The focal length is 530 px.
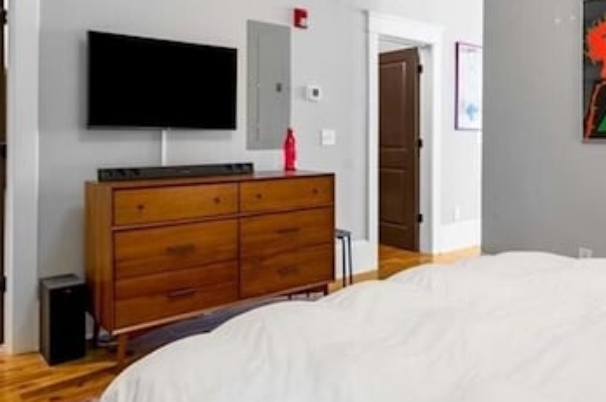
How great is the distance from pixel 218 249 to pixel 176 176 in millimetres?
476

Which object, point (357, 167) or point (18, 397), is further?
point (357, 167)

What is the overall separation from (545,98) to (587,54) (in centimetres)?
36

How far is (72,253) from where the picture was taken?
299cm

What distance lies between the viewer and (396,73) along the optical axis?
5089 millimetres

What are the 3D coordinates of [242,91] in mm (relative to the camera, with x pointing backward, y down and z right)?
(-3531, -747, -403)

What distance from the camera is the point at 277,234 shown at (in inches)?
127

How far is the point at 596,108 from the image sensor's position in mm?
3000

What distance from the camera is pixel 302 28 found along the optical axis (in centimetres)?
377

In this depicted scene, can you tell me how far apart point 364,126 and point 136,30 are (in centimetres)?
196

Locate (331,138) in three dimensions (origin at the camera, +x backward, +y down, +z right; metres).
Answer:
(-4.08, -0.50, 0.22)

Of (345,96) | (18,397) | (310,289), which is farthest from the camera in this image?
(345,96)

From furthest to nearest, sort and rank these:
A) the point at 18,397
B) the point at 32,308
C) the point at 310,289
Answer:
the point at 310,289
the point at 32,308
the point at 18,397

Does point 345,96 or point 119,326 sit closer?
point 119,326

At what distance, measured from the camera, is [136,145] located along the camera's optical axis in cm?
314

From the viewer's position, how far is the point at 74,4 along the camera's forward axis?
2.81m

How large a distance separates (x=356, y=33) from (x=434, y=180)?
5.23ft

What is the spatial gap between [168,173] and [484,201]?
213 centimetres

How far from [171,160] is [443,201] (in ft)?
9.09

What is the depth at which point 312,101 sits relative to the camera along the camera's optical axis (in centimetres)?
392

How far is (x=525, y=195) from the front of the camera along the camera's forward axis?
344 centimetres

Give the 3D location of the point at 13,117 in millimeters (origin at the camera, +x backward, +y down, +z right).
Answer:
(-2710, -434, -1474)

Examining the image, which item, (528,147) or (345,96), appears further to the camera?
(345,96)
